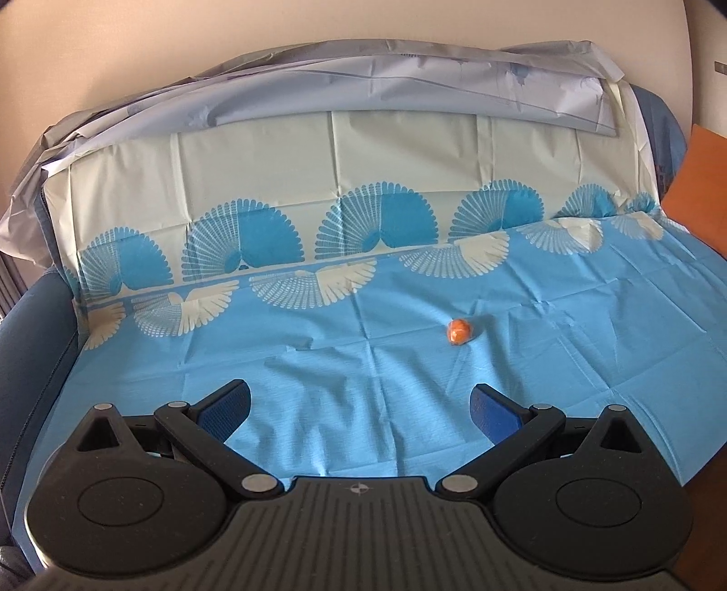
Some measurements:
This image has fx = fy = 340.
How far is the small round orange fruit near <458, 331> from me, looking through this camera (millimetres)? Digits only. 496
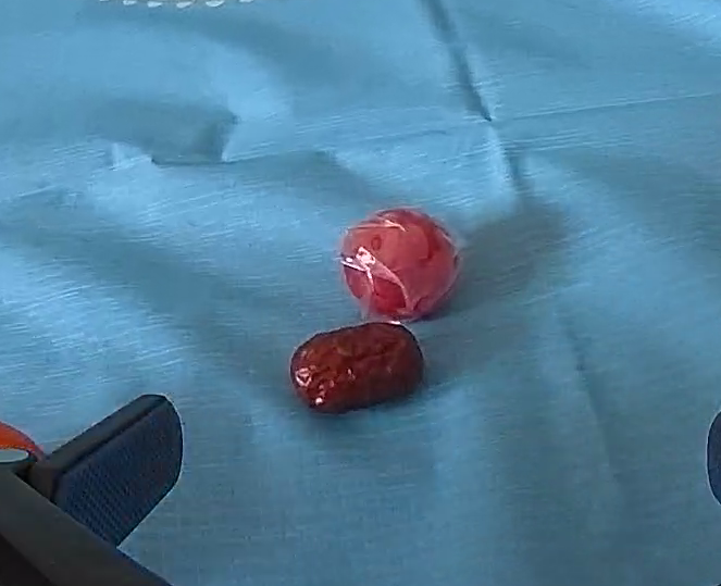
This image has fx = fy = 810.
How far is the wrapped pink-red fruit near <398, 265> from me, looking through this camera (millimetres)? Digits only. 214
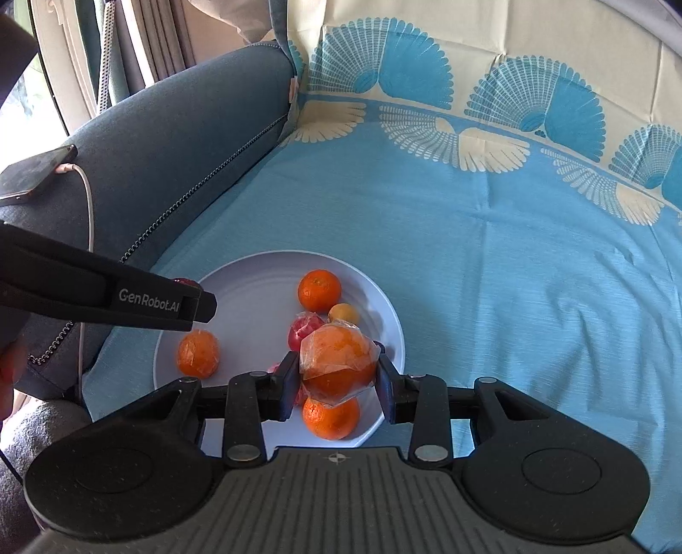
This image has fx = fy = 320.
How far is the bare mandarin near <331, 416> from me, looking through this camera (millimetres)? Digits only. 195
